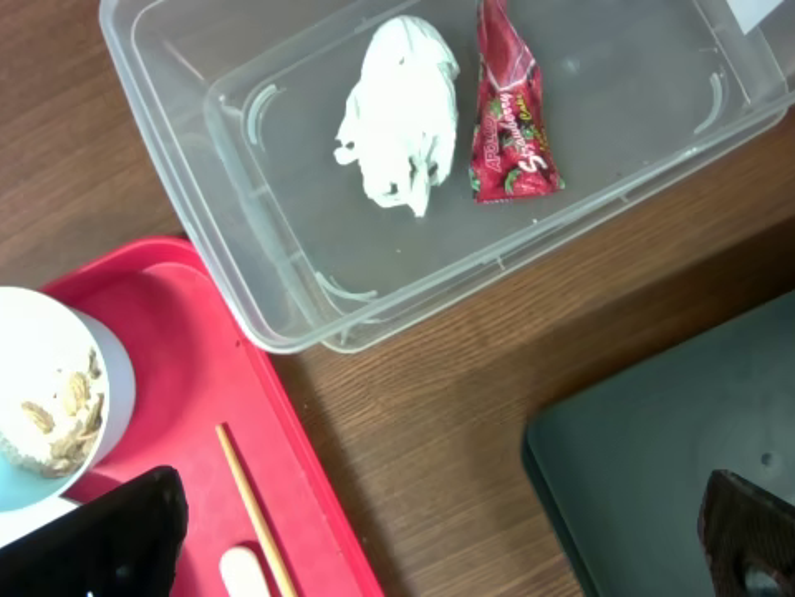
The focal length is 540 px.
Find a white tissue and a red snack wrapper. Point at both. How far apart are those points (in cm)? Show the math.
White tissue: at (401, 110), depth ≈ 30.1 cm
Red snack wrapper: at (510, 165), depth ≈ 31.1 cm
Gap across the image ≈ 6.9 cm
Depth gap = 31.1 - 30.1 = 1.0 cm
Straight-line distance = √(gap across the image² + depth gap²) = √(6.9² + 1.0²) = 7.0 cm
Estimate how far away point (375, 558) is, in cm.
31.6
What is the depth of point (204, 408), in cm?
32.1
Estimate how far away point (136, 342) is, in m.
0.326
